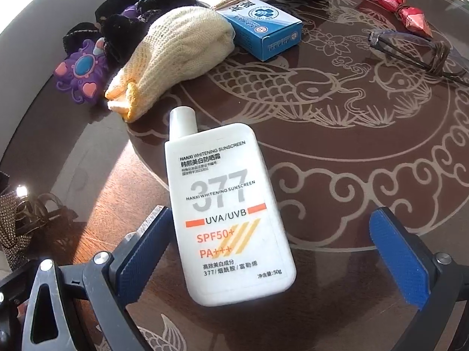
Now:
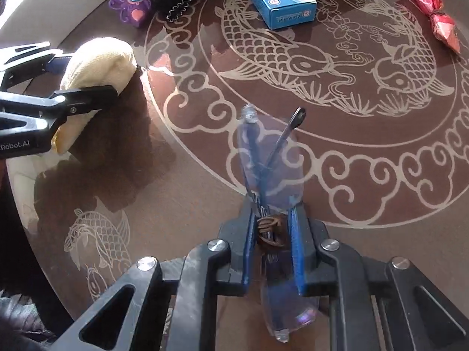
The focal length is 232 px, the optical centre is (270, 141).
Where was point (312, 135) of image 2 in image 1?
[351, 161]
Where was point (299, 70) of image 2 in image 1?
[309, 97]
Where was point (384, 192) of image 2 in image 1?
[432, 190]
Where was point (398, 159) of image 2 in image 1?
[431, 155]
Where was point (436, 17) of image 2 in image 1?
[404, 11]
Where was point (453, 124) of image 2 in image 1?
[456, 104]
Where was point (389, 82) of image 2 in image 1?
[394, 85]
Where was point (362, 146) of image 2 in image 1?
[399, 155]
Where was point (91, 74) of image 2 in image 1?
moved
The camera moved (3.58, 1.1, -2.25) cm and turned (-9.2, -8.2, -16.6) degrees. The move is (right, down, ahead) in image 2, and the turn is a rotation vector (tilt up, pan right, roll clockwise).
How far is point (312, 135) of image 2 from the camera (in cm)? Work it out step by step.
In image 1: (351, 161)
Lens distortion: small
Corrected for the turn = (351, 161) rotated by (9.2, 8.2, 16.6) degrees = (385, 153)
Disparity in x = 385 − 312 = 73 px
Pixels from centre = 385 − 270 = 115 px
Depth = (focal length × move right − pixels from centre × move ahead) / disparity = (232 × 3.58 − 115 × (-2.25)) / 73 = (830.56 − (-258.75)) / 73 = 1089.31 / 73 = 14.9 cm
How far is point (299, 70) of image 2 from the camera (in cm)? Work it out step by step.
In image 1: (309, 97)
Lens distortion: small
Corrected for the turn = (309, 97) rotated by (9.2, 8.2, 16.6) degrees = (364, 74)
Disparity in x = 364 − 299 = 65 px
Pixels from centre = 364 − 270 = 94 px
Depth = (focal length × move right − pixels from centre × move ahead) / disparity = (232 × 3.58 − 94 × (-2.25)) / 65 = (830.56 − (-211.5)) / 65 = 1042.06 / 65 = 16.0 cm
